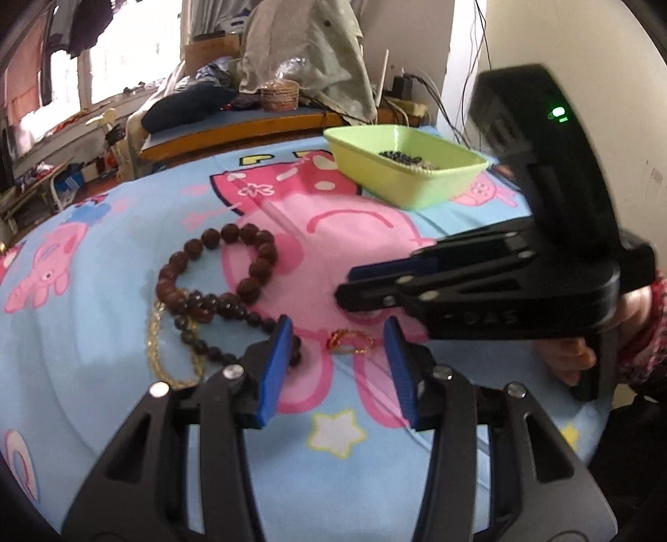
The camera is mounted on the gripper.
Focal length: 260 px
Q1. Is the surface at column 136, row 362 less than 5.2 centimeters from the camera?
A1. No

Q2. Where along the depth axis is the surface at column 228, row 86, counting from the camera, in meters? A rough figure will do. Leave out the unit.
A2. 0.79

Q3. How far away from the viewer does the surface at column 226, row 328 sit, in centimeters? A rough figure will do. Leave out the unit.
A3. 14

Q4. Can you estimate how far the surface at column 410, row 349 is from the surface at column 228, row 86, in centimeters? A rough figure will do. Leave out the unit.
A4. 112

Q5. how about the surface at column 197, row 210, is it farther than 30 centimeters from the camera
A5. No

